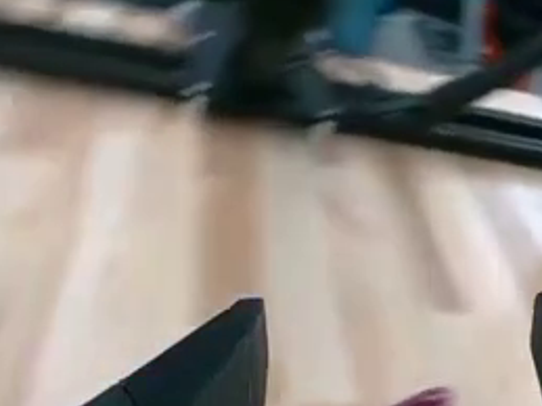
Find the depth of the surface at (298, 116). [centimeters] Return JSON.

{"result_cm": 56.1}

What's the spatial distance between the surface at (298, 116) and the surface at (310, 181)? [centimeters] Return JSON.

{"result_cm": 7.7}

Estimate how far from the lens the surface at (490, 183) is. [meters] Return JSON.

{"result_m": 0.572}

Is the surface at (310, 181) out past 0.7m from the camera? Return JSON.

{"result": false}

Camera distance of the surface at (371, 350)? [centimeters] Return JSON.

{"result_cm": 37.3}

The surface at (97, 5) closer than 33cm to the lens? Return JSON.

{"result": false}

